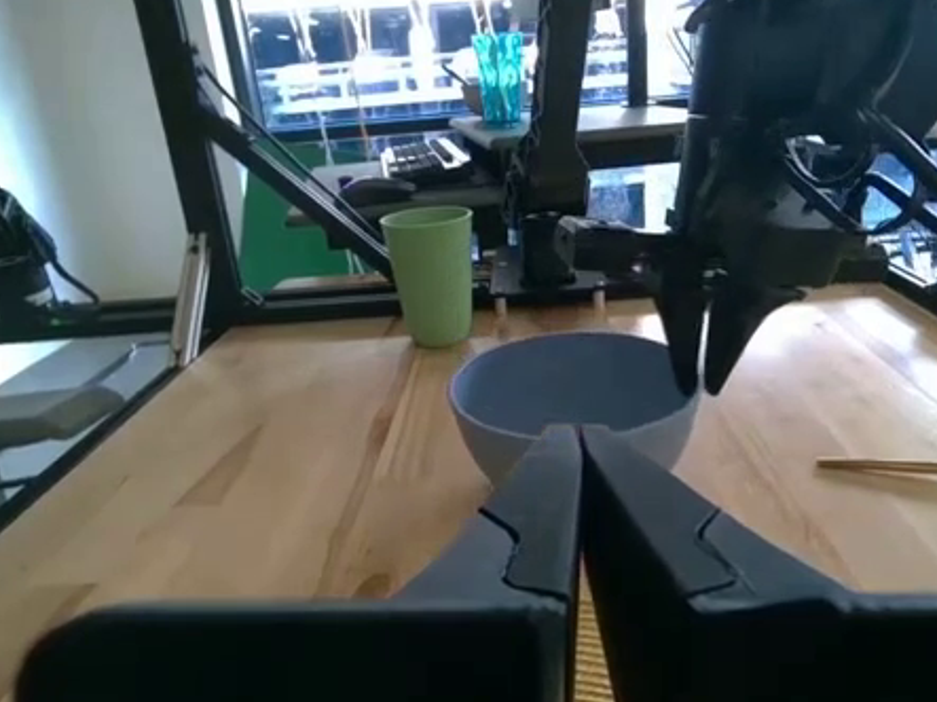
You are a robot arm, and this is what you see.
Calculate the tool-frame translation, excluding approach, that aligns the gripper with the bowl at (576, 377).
2.6 centimeters right / 13.1 centimeters down
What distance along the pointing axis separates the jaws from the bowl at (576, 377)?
32.1 centimeters
